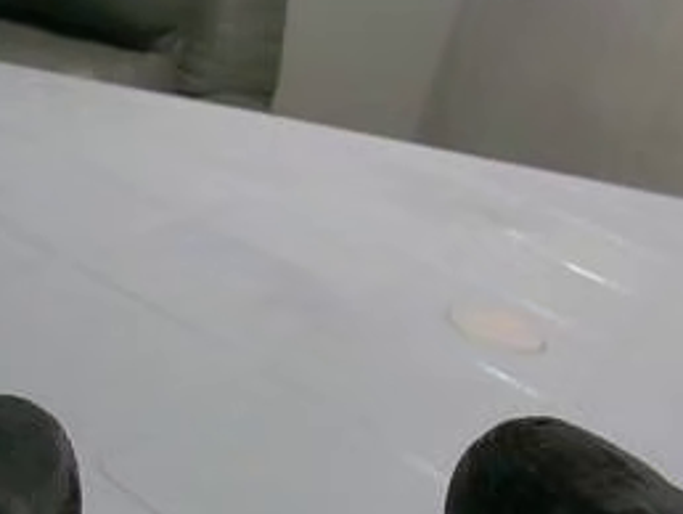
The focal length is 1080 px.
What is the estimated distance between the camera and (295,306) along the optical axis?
1.626 feet

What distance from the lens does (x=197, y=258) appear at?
519mm

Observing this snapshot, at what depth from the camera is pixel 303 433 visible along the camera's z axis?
1.230 ft

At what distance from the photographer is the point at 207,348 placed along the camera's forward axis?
42.2 centimetres

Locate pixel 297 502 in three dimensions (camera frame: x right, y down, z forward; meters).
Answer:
(-0.013, 0.076, 0.330)

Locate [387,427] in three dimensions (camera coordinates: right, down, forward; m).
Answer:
(0.017, 0.064, 0.400)

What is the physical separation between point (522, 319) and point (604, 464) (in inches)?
19.21

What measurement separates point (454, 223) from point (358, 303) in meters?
0.213

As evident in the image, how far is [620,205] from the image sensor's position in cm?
89.8

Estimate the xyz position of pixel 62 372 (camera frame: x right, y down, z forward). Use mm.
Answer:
(-97, 40, 366)

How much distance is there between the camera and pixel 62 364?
37.3 cm

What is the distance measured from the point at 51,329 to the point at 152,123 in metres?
0.397

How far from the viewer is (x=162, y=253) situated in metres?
0.513

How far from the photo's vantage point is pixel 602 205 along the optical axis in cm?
88.1

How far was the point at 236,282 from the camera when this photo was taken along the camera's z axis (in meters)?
0.506
